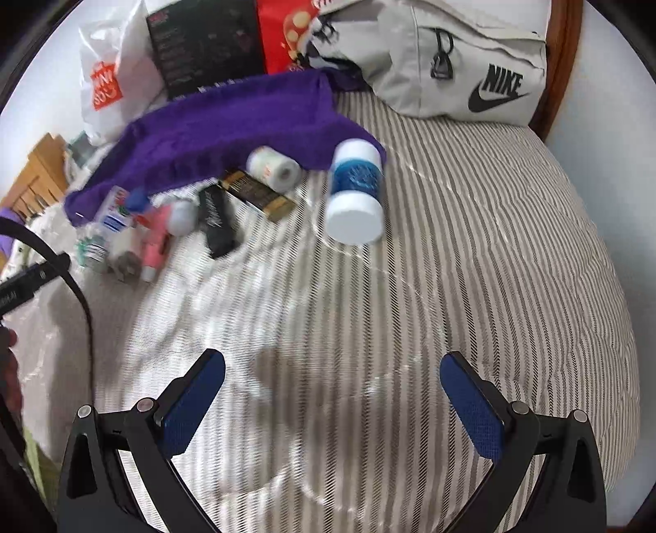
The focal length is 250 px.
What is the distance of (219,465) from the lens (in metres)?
0.101

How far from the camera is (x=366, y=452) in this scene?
0.106 m

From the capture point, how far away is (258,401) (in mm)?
119

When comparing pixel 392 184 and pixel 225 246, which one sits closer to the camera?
pixel 225 246

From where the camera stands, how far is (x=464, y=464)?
97 mm

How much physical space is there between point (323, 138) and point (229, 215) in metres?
0.097

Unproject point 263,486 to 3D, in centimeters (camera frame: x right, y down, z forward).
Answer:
(-3.7, 11.0, 9.6)

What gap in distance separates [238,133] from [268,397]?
269mm

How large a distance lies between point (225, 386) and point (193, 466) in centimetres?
5.8

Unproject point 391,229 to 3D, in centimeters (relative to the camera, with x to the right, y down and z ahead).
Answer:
(4.0, -3.4, 17.0)

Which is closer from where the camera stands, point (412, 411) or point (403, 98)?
point (412, 411)

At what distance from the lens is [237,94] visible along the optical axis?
0.925ft

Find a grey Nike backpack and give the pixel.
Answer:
(463, 62)

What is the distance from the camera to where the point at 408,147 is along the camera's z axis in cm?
22.2

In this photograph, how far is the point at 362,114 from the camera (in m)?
0.258

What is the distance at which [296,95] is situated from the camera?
0.279 metres

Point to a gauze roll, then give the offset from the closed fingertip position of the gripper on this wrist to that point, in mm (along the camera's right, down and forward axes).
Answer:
(274, 167), offset (-44, -118, 39)

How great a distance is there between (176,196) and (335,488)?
26.4 centimetres

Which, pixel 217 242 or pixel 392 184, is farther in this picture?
pixel 392 184

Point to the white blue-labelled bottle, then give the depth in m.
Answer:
(356, 193), 0.143 m
